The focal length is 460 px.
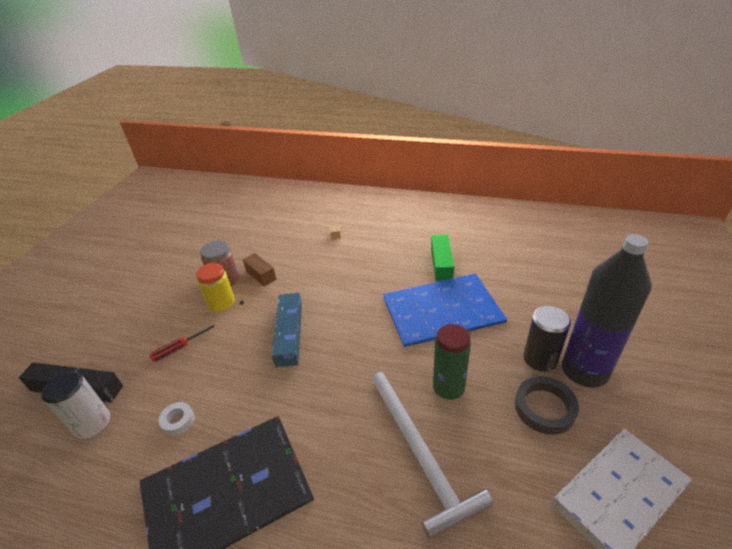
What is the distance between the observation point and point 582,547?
0.662 metres

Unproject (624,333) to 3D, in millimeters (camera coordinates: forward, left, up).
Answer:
(765, -430, -98)

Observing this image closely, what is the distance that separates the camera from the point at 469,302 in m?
1.036

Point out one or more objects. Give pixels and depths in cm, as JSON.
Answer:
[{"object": "screwdriver", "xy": [174, 346], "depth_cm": 98.1}, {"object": "block", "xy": [442, 257], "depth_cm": 110.8}]

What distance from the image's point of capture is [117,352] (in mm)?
1001

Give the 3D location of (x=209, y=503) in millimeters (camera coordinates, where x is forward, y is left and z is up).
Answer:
(732, 250, -365)

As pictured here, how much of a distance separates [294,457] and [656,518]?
0.555 meters

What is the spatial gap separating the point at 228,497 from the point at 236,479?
30 mm

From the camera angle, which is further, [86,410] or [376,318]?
[376,318]

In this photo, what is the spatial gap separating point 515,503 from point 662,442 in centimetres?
28.2

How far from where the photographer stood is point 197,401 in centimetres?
89.3

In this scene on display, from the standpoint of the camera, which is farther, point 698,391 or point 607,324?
point 698,391

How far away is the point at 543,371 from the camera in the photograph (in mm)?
890

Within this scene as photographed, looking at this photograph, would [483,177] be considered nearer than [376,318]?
No

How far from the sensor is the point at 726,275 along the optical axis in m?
1.064

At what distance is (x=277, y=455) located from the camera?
0.787 m

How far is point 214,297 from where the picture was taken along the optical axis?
1.042 meters

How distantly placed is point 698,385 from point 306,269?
0.863 m
